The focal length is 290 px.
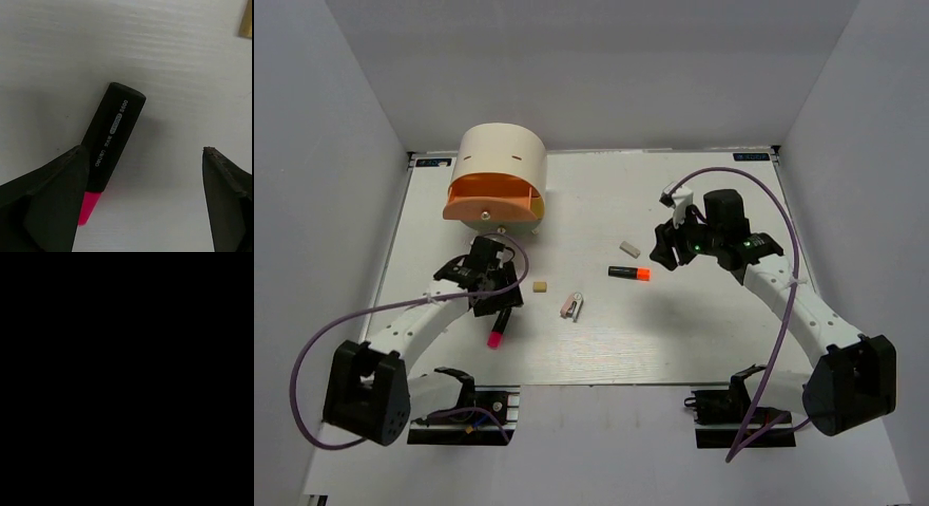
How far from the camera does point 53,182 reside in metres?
0.10

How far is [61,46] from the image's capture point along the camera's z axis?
0.17m

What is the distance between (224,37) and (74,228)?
0.439 ft

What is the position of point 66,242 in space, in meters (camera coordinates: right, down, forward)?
(-0.023, 0.046, 0.118)

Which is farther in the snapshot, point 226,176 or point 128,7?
point 128,7

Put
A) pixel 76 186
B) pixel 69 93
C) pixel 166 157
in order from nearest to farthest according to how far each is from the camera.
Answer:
pixel 76 186 < pixel 69 93 < pixel 166 157

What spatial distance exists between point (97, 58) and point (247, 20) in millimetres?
90

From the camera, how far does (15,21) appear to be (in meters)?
0.16

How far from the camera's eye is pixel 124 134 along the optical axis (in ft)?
0.60

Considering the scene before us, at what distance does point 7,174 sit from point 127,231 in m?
0.10

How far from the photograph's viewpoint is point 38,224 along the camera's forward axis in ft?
0.30

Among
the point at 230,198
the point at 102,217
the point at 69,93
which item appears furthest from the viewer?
the point at 102,217

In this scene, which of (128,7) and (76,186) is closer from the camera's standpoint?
(76,186)

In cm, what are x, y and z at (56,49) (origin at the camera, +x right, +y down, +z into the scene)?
(-3.9, -4.3, 16.6)

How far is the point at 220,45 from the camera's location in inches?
6.75

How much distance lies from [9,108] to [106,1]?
0.282 ft

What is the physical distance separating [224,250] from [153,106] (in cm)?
10.6

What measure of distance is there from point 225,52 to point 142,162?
93mm

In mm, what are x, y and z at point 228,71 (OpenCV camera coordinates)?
(66, -35, 179)

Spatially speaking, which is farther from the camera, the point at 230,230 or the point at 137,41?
the point at 137,41

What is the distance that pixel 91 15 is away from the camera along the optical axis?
0.16 meters

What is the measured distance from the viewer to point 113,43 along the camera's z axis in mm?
167

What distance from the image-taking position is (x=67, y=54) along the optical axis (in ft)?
0.55
